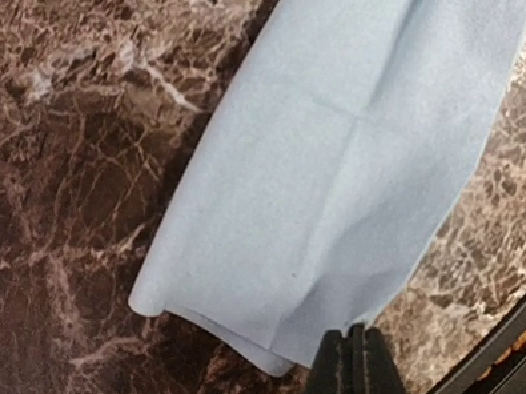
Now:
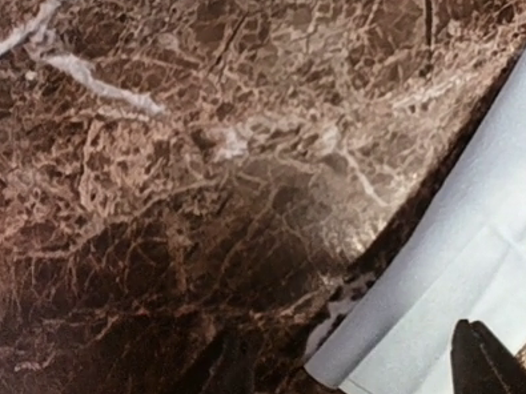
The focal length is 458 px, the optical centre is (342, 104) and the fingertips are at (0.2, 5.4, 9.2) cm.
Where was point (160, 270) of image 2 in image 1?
[7, 222]
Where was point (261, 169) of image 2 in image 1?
[67, 102]
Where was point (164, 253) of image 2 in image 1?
[6, 204]
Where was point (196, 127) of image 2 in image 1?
[7, 77]
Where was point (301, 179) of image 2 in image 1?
[107, 102]
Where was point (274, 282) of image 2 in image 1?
[105, 216]
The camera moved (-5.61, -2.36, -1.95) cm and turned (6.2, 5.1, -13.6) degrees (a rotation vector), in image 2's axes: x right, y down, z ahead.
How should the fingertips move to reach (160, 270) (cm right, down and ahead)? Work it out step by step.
Same point in image 1: (7, 222)
Lens distortion: too large to triangulate
Depth ≈ 10.3 cm
Right of the camera ≈ -4.6 cm
Down from the camera ≈ 4.2 cm
Offset = (right, down, depth) − fingertips = (-4.6, 4.2, 10.3) − (0.2, 5.4, 9.2) = (-4.8, -1.2, 1.1) cm
If I closed now, would that point be between the fingertips? maybe
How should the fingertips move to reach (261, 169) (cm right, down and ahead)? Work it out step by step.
Same point in image 1: (67, 102)
Lens distortion: too large to triangulate
Depth ≈ 11.4 cm
Right of the camera = (x − centre x) × depth / focal length = (261 − 342) × 11.4 / 458 = -2.0 cm
Down from the camera = (y − centre y) × depth / focal length = (169 − 104) × 11.4 / 458 = 1.6 cm
Offset = (right, down, depth) − fingertips = (-2.0, 1.6, 11.4) − (0.2, 5.4, 9.2) = (-2.2, -3.8, 2.2) cm
If I closed now, would that point be between the fingertips? no
